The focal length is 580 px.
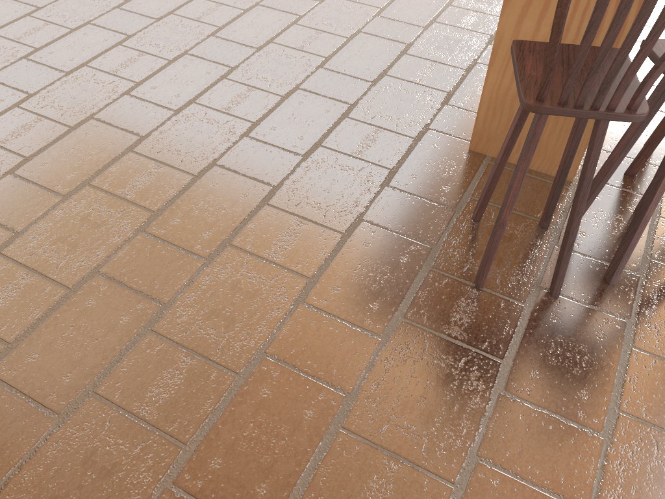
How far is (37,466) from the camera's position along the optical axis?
1826 millimetres

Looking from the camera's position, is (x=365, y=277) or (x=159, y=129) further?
(x=159, y=129)

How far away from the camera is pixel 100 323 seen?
7.24 ft

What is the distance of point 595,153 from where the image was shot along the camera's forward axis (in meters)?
1.93

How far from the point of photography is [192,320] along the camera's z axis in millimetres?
2226

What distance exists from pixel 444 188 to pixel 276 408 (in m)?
1.38

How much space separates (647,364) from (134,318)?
1939 millimetres

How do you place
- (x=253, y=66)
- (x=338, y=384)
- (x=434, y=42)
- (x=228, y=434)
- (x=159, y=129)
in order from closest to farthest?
(x=228, y=434) < (x=338, y=384) < (x=159, y=129) < (x=253, y=66) < (x=434, y=42)

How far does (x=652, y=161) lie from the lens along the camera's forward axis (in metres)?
2.97

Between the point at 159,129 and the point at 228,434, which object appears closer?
the point at 228,434

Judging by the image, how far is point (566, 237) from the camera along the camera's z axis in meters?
2.16

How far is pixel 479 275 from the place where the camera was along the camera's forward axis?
232 cm

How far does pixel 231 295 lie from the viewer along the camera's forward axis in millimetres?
2311

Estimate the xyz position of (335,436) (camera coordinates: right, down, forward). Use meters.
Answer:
(0.01, 0.62, 1.91)

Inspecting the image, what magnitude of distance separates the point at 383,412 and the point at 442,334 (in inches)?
16.0

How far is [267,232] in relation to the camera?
8.41 feet

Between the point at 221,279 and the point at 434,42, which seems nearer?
the point at 221,279

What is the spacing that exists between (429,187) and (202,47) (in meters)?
1.88

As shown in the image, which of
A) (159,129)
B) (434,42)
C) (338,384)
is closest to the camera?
(338,384)

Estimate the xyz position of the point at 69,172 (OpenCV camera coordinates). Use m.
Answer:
(-1.29, -0.38, 2.82)

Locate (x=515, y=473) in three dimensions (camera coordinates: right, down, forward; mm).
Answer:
(584, 715, 1840)

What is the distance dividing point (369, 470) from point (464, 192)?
1.44m

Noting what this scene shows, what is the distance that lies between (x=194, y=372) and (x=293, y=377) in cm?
36
